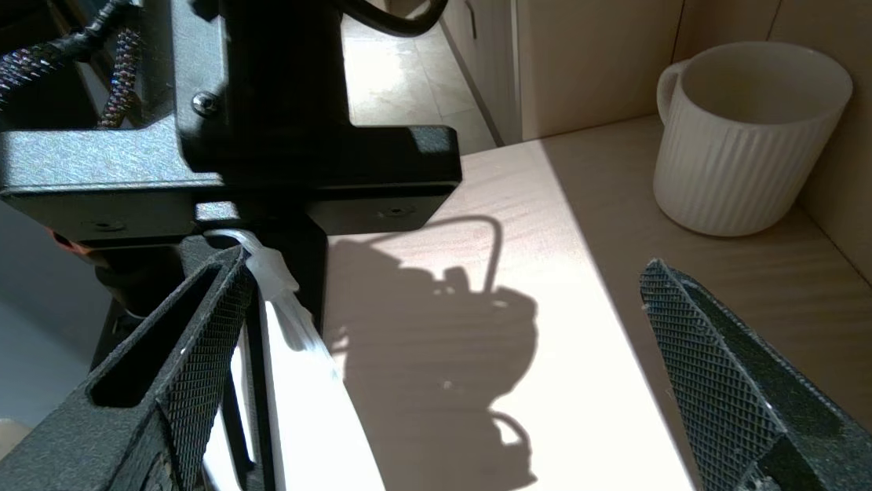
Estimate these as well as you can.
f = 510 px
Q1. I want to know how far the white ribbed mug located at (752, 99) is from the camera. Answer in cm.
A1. The depth is 34.8 cm.

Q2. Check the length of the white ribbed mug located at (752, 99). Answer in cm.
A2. It comes to about 12.6 cm.

